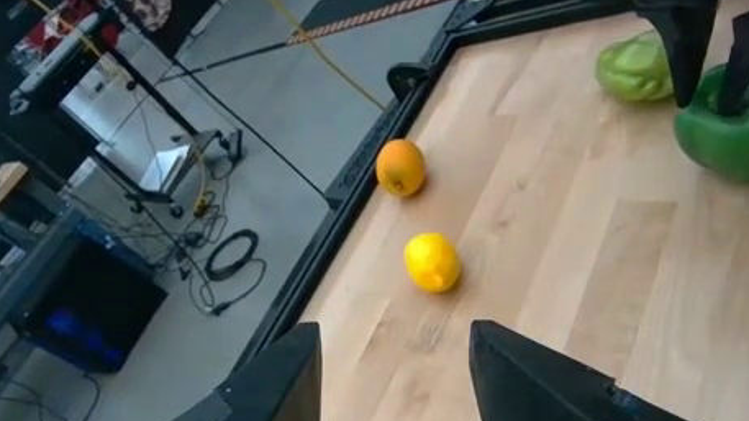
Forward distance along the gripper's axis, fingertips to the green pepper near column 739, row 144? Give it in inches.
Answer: 11.0 inches ahead.
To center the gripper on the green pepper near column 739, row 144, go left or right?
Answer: Right, as far as I can tell.
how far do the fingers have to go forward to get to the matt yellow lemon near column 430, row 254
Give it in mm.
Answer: Approx. 376 millimeters.
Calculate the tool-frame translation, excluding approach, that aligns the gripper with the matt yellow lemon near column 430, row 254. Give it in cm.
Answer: It's 7.1 centimeters to the right and 11.3 centimeters down.
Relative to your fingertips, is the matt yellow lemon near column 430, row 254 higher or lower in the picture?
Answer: In the picture, the matt yellow lemon near column 430, row 254 appears higher than the fingertips.
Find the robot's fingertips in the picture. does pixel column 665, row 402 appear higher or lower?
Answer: In the picture, pixel column 665, row 402 appears lower than the robot's fingertips.
